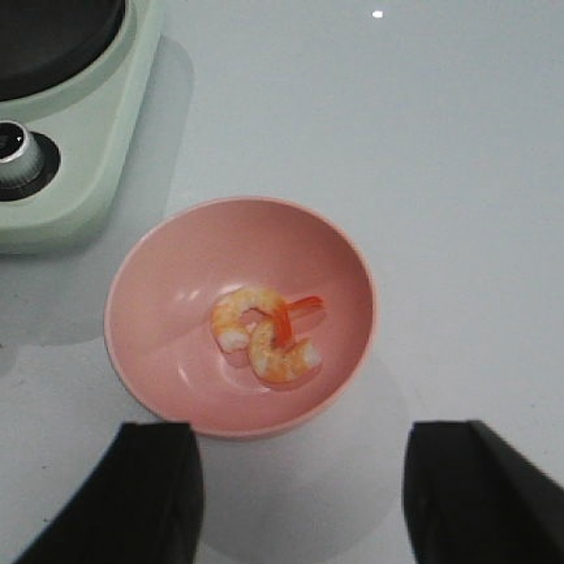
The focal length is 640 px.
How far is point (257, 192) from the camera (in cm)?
42.7
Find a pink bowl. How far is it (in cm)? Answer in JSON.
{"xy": [220, 246], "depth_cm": 36.4}
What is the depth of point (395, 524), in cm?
31.8
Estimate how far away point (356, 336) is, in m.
0.329
